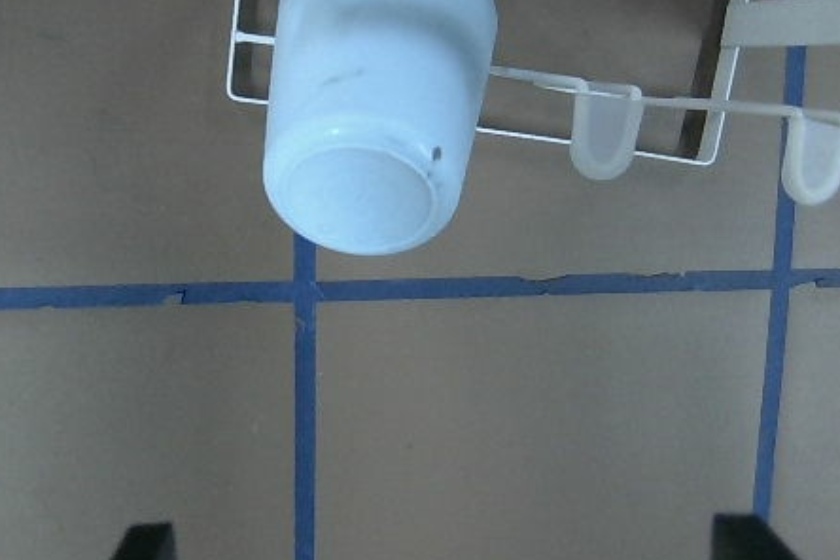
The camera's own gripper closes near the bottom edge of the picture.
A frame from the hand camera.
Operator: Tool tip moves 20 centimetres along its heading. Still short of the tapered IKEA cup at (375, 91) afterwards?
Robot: No.
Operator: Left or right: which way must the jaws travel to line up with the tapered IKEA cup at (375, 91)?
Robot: left
